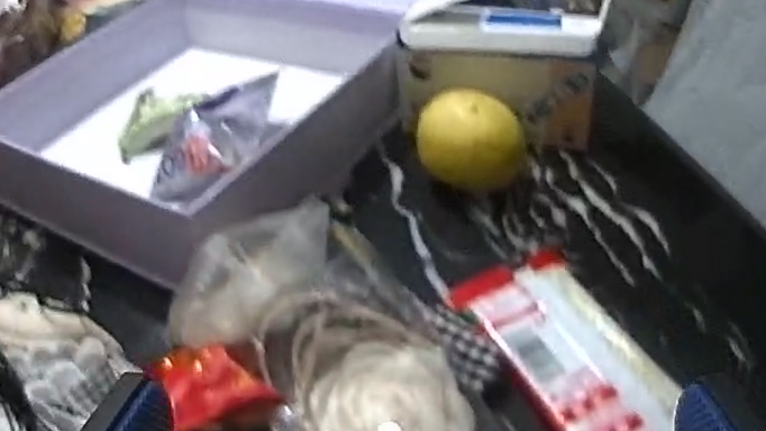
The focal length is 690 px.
To focus on the red packet at pixel (210, 385) instead of the yellow fruit at pixel (471, 138), should a photographer set the lens farther or nearer?
1: nearer 2: farther
Answer:
1
If this camera image were flipped horizontally once, which side of the red packet at pixel (210, 385) would the red-and-white flat pack be on: left or right?
1: right 2: left
Answer:
2
Moving the center of a region of interest from the red-and-white flat pack over to the red packet at pixel (210, 385), is the horizontal move to the right or left?
1: left 2: right
Answer:
1
Which would a lidar pulse from the camera bounce back from sooner: the red packet at pixel (210, 385) or the yellow fruit at pixel (471, 138)?
1: the yellow fruit 2: the red packet
Answer:
2
